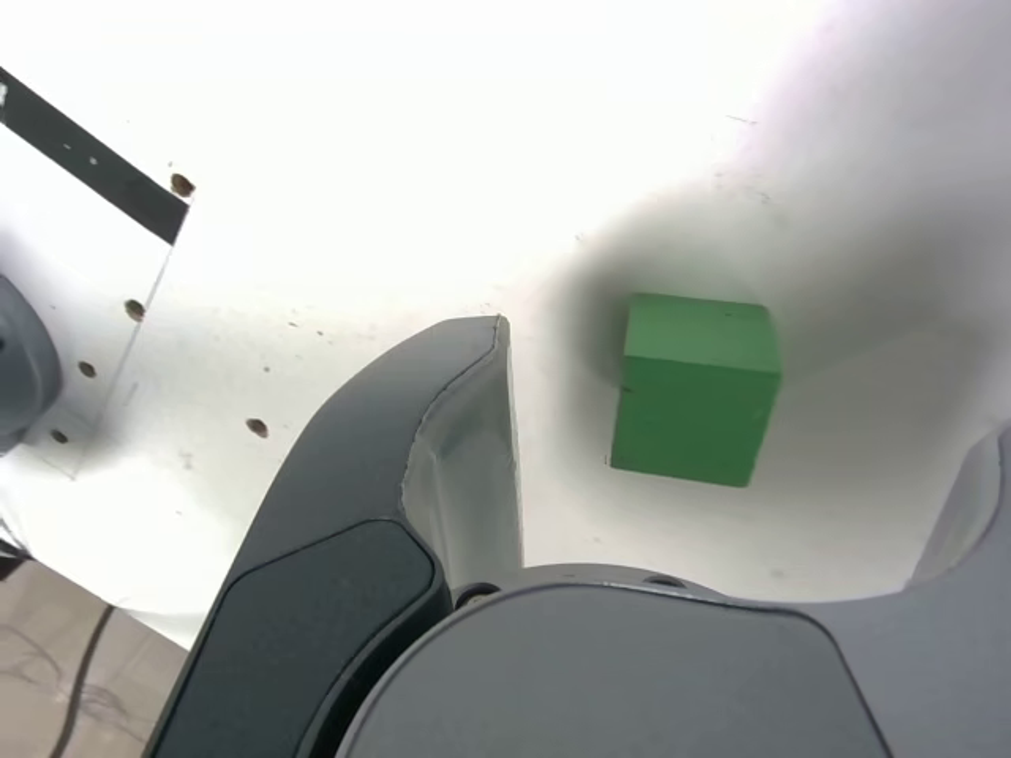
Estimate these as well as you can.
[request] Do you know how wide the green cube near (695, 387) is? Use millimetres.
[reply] 40 mm
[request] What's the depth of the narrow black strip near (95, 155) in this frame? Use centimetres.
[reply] 21.0 cm
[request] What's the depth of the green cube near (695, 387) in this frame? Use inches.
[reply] 6.3 in
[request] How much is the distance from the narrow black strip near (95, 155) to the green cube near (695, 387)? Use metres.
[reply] 0.212 m
